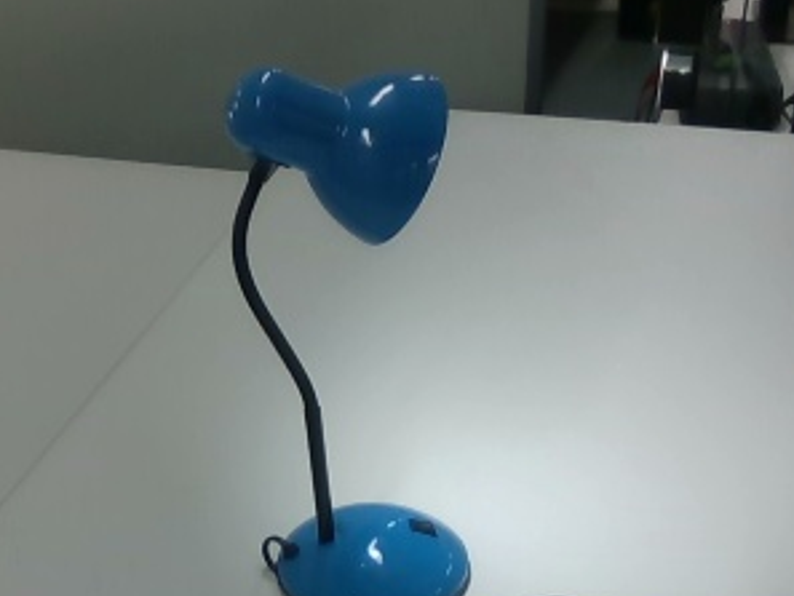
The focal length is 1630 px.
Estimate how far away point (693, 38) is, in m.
0.942
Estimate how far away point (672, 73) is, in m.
0.975
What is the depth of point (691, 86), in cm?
98.2
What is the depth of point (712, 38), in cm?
105.2
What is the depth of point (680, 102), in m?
0.984
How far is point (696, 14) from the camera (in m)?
0.936
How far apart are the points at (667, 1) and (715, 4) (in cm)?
3.9
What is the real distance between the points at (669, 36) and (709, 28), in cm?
11.9
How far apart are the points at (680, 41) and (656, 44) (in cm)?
1.4
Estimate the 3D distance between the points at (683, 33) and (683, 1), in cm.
1.9
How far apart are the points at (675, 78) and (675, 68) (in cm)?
0.6
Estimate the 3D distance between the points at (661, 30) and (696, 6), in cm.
2.3
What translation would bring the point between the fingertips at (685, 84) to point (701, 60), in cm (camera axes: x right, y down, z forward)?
1.9, -2.4, 3.1
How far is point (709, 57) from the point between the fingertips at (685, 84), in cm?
4.4
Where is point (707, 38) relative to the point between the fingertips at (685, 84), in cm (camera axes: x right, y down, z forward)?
2.0, -3.6, 2.2
